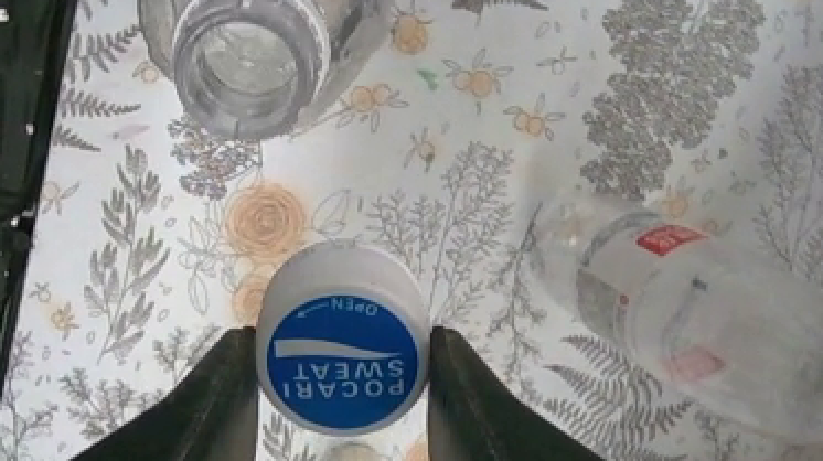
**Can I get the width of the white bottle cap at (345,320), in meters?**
0.028 metres

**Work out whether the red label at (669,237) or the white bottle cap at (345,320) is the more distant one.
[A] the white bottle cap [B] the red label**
B

